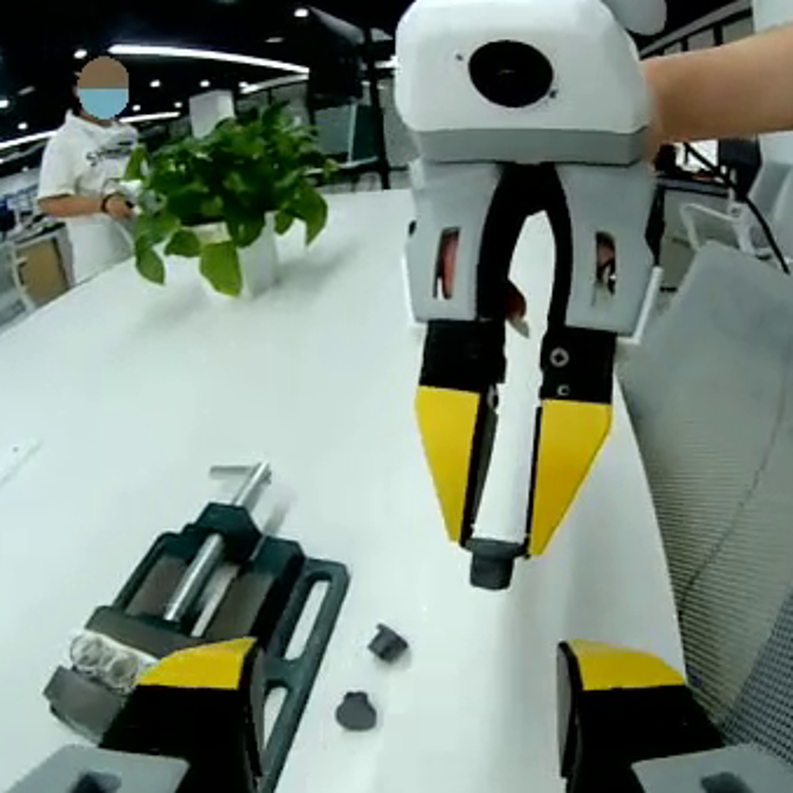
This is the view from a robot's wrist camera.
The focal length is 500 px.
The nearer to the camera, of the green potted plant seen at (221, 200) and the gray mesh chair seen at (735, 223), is the green potted plant.
